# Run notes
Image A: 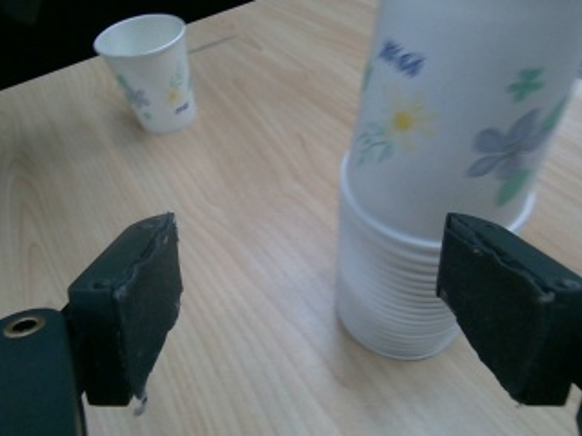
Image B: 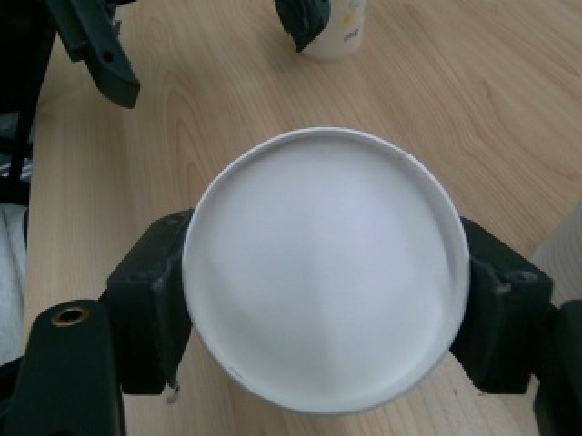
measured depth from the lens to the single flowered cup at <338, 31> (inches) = 12
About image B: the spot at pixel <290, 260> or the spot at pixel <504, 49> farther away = spot at pixel <504, 49>
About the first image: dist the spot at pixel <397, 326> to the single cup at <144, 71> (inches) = 10
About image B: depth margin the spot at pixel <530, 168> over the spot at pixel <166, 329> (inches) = 7
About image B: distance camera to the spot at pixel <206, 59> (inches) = 14
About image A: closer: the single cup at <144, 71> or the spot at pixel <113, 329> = spot at pixel <113, 329>
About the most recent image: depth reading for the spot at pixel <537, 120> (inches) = 11
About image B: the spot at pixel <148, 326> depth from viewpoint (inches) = 3
